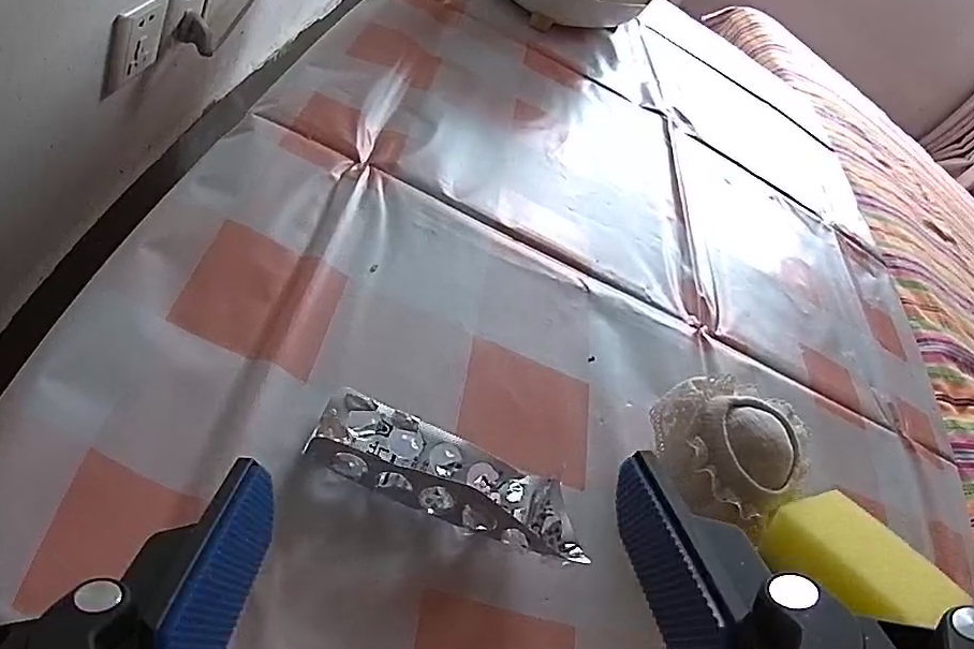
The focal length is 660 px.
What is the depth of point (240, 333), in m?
0.222
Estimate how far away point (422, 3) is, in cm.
47.0
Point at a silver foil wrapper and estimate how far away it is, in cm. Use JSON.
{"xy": [446, 480], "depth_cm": 19.5}
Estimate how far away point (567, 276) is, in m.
0.323
